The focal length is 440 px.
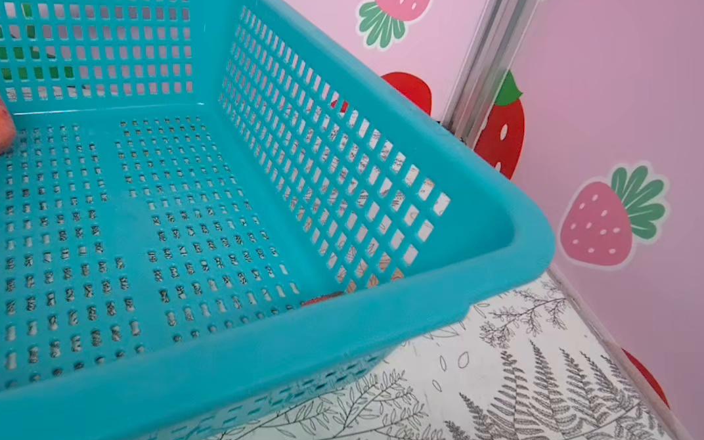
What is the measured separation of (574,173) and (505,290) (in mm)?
296

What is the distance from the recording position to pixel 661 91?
336mm

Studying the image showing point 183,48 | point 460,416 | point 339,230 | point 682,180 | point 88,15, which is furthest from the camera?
point 183,48

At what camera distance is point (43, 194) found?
25.6 cm

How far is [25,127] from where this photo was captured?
29.7cm

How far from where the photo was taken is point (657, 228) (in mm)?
333

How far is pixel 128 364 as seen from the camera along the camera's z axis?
0.09 metres

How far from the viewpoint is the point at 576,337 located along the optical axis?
0.29 meters

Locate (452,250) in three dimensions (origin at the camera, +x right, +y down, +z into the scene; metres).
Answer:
(0.041, 0.012, 0.193)

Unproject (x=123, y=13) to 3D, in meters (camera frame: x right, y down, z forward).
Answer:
(-0.170, -0.143, 0.307)

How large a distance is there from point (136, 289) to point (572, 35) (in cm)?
40.0

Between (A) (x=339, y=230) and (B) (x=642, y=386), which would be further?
(B) (x=642, y=386)

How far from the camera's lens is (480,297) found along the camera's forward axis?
0.14 metres

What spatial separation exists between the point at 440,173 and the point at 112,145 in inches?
9.66

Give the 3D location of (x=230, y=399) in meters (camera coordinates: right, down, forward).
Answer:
(-0.027, 0.037, 0.092)

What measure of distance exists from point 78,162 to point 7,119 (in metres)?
0.05

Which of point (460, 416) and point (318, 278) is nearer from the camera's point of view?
point (460, 416)

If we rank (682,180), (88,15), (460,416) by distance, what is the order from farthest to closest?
(682,180), (88,15), (460,416)

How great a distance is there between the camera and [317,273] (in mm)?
260

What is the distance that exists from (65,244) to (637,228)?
0.38 meters

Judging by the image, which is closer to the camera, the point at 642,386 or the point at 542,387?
the point at 542,387

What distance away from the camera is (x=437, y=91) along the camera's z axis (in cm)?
52.2

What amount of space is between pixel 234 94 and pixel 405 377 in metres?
0.24
